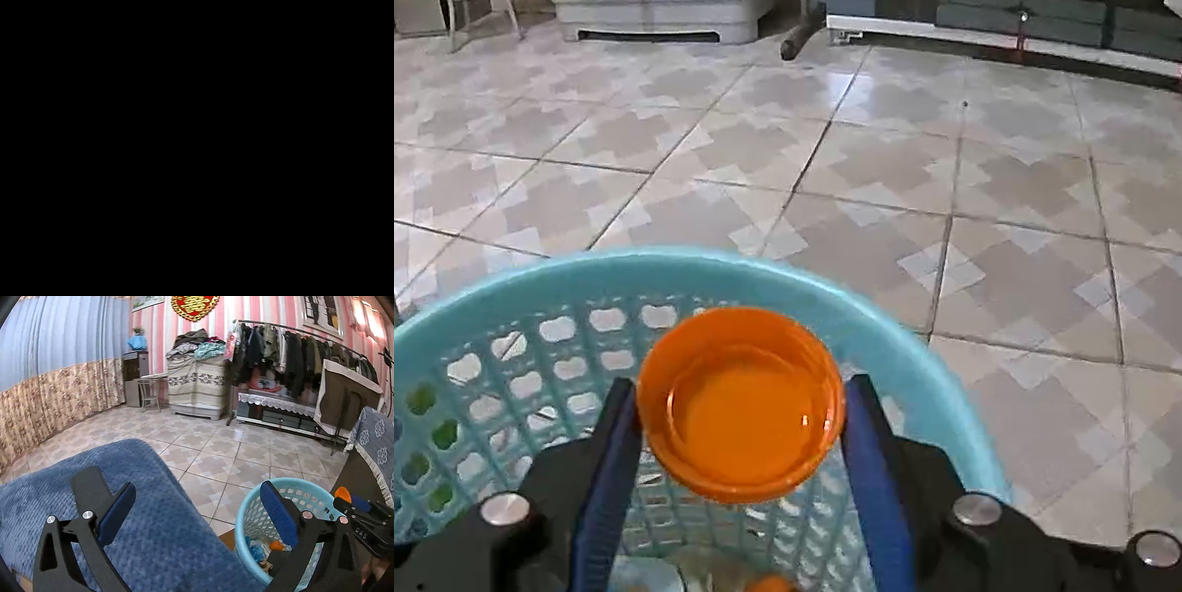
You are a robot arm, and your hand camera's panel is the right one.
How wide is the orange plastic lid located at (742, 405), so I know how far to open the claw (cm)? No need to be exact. Around 4 cm across.
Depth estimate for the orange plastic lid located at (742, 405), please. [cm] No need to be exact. 12 cm or so.
